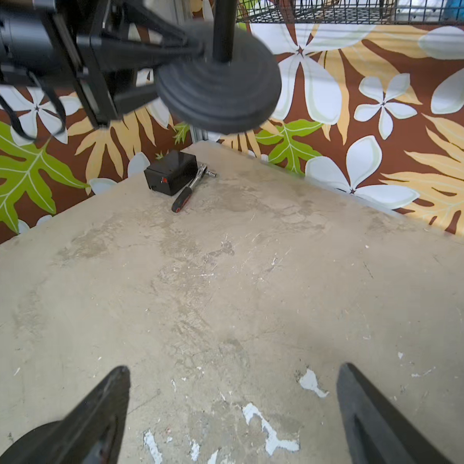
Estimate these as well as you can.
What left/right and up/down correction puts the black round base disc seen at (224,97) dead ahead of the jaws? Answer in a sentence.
Correction is 0.8 cm to the left and 8.4 cm up.
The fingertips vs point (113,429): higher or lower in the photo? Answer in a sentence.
The fingertips are higher in the photo.
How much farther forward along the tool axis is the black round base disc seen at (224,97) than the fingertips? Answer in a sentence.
That'd be 16.4 cm.
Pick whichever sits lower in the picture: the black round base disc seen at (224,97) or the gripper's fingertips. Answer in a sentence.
The gripper's fingertips are lower in the picture.
